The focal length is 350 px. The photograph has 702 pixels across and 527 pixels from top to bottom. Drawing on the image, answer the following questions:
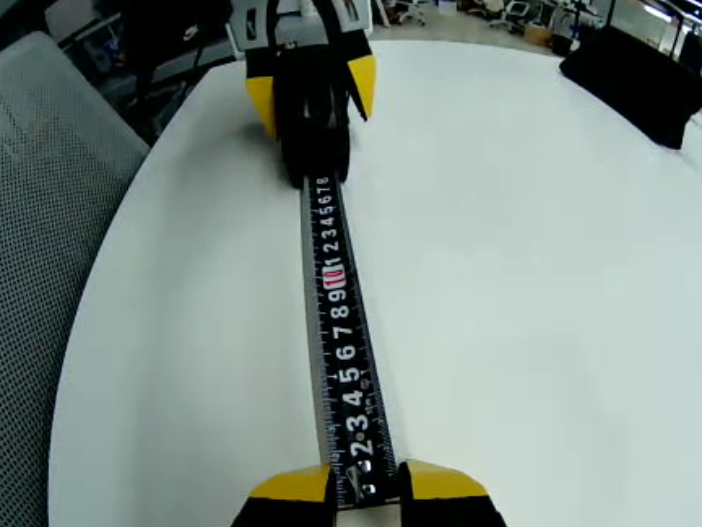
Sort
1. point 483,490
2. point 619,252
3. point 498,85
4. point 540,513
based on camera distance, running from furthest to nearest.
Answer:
point 498,85
point 619,252
point 540,513
point 483,490

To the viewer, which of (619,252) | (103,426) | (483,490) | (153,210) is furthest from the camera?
(153,210)

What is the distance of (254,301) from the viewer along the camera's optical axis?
17.2 centimetres

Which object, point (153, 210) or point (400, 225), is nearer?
point (400, 225)

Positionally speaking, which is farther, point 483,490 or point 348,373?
point 348,373

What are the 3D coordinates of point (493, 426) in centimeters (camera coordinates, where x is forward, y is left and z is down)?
(12.5, -6.0, 6.8)

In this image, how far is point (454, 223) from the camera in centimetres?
20.1

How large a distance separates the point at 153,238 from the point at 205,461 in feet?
0.514

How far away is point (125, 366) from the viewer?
151 mm

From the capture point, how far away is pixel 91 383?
0.144 meters

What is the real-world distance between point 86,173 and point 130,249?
127 mm

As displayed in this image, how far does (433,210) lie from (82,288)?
273mm

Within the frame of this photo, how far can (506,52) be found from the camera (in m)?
0.478

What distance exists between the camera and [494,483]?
10.9 centimetres

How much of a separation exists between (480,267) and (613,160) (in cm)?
23.5

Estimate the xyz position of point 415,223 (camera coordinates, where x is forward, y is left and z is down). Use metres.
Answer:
(0.202, -0.038, -0.024)

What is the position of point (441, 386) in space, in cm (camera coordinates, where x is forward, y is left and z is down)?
(13.9, -3.9, 5.2)

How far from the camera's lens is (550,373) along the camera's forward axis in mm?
138

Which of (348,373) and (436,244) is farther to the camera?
(436,244)

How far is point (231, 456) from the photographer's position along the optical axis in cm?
12.2

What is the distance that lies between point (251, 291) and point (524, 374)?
0.467 ft

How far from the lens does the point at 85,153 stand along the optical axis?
0.246 metres

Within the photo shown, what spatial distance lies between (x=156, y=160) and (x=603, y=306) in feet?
1.232
